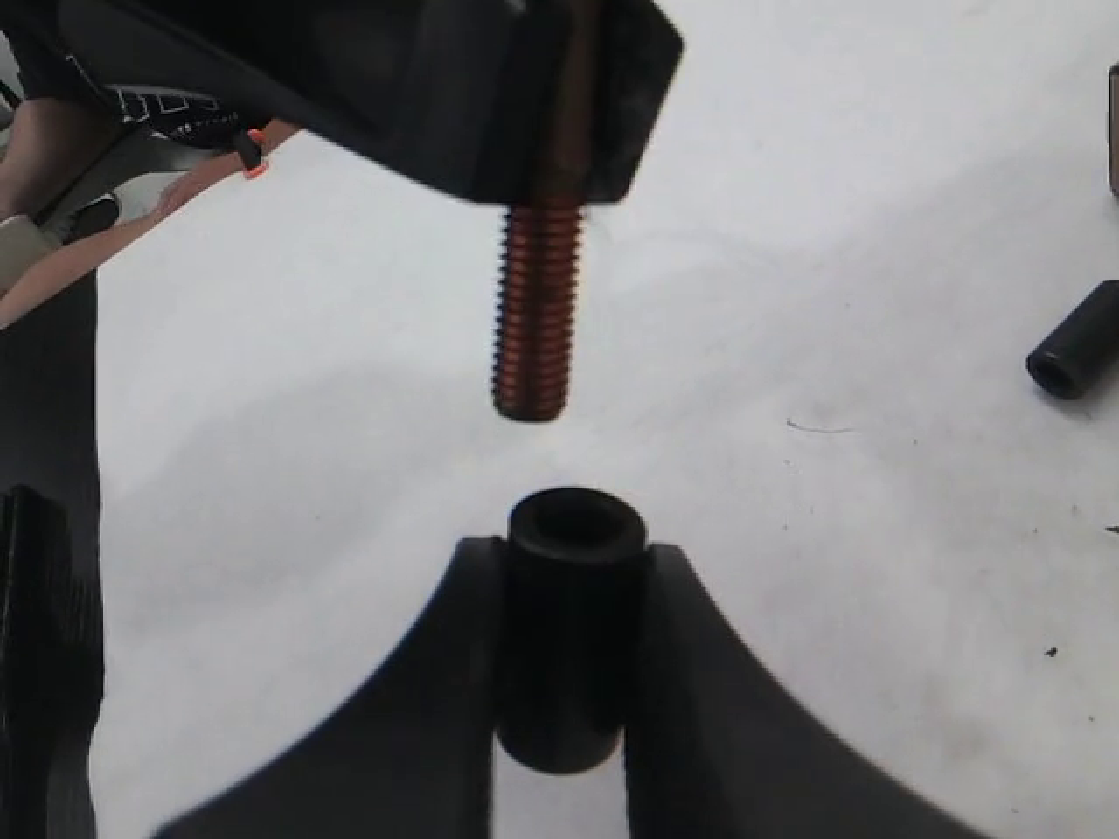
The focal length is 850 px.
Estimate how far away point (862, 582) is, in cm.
23.3
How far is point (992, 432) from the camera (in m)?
0.24
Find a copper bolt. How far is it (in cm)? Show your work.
Pixel: (542, 228)
Edges: (525, 422), (561, 69)
Size in pixels = sqrt((561 - 525)**2 + (422 - 69)**2) = 355 px
True size ~ 4.0 cm
Depth = focal length * true size / size in pixels = 850 * 4.0 / 355 = 9.6 cm
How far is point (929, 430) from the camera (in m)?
0.25
